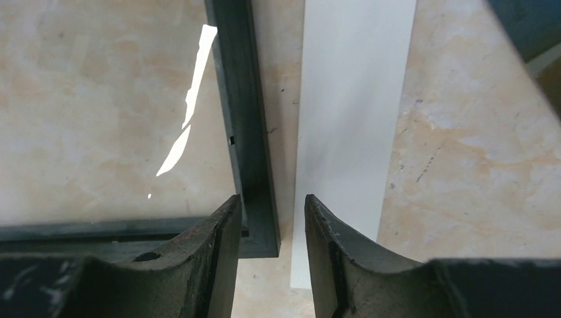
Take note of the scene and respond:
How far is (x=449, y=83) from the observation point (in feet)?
0.46

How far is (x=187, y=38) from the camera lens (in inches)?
5.68

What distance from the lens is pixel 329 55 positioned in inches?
5.52

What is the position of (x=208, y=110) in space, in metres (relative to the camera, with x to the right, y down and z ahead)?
(-0.039, -0.027, 0.155)

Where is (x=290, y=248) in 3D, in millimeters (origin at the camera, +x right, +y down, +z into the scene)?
(6, 54, 178)

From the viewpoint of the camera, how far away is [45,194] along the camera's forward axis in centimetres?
18.3

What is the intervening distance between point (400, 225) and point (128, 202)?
0.17 meters

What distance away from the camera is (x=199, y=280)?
6.6 centimetres

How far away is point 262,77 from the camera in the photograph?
0.482 ft

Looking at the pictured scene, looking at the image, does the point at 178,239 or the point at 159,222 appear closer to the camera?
the point at 178,239

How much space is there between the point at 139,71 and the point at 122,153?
0.05 meters

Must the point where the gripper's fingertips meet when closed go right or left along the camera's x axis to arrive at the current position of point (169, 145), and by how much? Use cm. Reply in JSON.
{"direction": "left", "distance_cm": 6.0}

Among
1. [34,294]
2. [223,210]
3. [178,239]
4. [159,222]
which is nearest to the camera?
[34,294]

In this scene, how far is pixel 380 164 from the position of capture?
0.509 ft

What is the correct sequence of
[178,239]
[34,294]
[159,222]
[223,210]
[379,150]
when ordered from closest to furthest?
[34,294] → [178,239] → [223,210] → [379,150] → [159,222]

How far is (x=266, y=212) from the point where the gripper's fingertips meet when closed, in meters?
0.02

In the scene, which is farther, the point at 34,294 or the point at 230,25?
the point at 230,25

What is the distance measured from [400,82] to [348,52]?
0.03m

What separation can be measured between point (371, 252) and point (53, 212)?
20.7cm

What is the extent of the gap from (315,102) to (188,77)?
6.8 centimetres

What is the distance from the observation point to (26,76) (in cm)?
15.9

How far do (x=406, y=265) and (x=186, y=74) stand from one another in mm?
135

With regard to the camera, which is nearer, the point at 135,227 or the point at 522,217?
the point at 522,217

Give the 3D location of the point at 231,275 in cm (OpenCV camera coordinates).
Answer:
(-1.9, 4.5, 11.1)

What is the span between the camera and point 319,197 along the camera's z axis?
0.17 metres

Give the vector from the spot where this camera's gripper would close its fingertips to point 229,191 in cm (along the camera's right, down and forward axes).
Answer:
(-2.6, -0.3, 2.0)

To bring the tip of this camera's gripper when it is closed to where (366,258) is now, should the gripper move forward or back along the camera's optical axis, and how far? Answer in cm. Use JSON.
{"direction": "back", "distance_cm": 7.8}
